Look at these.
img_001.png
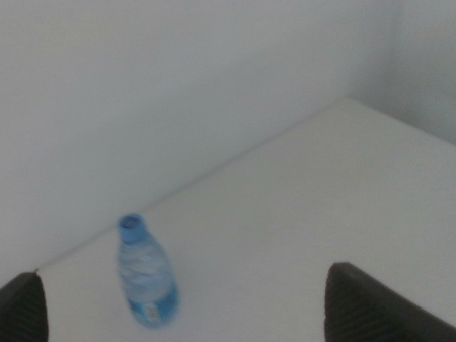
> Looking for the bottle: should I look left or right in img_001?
left
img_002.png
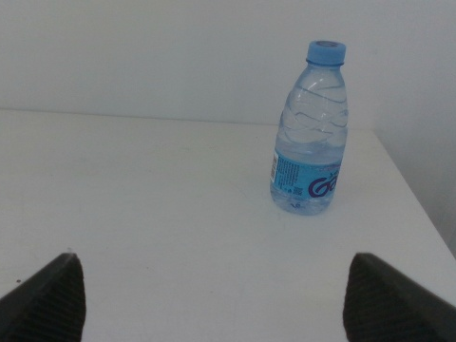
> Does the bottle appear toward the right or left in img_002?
right
